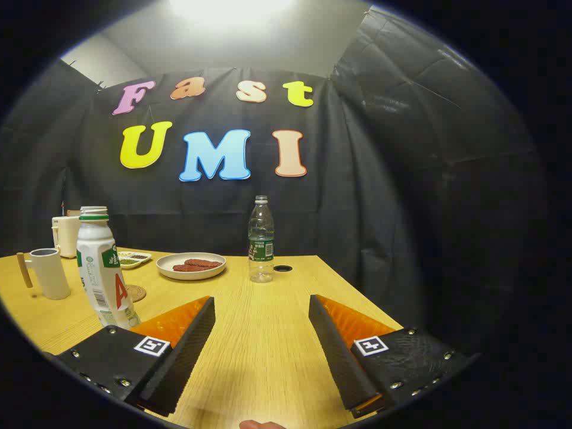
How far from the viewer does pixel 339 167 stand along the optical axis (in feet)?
2.95

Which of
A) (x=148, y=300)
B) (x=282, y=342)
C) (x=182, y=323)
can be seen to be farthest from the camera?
(x=148, y=300)

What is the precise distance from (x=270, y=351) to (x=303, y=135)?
3.244ft

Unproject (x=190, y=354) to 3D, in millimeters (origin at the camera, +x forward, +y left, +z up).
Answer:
(70, 49, -88)

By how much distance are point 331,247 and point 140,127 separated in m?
1.21

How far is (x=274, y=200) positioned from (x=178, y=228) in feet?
1.49

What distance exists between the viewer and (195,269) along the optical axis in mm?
429

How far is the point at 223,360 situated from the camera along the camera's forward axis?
0.504 feet

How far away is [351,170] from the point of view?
0.89 meters

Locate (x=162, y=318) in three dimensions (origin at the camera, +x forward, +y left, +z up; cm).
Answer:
(8.8, 7.6, -7.5)

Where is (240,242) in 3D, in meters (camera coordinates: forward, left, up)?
(0.830, 0.198, -0.142)

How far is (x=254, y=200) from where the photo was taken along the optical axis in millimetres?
849

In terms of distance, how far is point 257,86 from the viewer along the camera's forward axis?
874 millimetres

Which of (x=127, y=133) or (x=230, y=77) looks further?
(x=230, y=77)

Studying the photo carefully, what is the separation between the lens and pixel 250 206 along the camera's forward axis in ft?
2.77

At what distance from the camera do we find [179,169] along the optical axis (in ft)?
2.53

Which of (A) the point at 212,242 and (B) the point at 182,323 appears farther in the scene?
(A) the point at 212,242

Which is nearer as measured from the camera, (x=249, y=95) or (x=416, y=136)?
(x=416, y=136)

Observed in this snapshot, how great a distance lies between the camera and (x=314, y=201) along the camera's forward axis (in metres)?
0.91

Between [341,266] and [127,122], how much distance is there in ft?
4.69

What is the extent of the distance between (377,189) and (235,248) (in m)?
0.70

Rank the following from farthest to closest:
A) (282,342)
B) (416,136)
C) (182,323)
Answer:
1. (416,136)
2. (282,342)
3. (182,323)

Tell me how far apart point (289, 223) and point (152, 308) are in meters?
0.70
